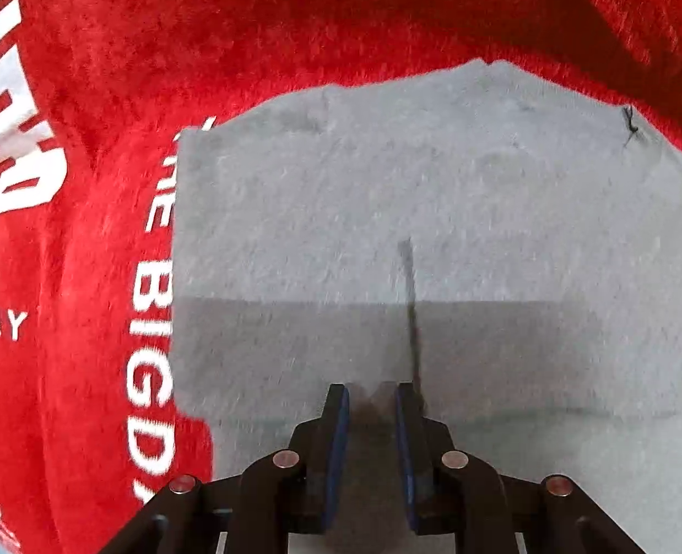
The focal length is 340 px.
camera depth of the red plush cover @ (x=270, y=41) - 19 cm
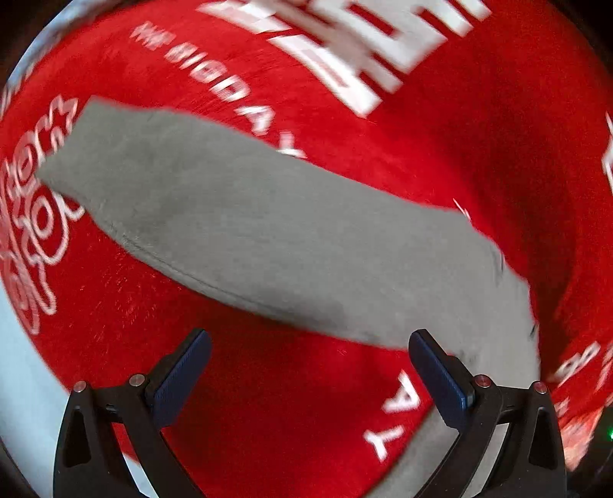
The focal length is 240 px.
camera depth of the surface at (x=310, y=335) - 14 cm
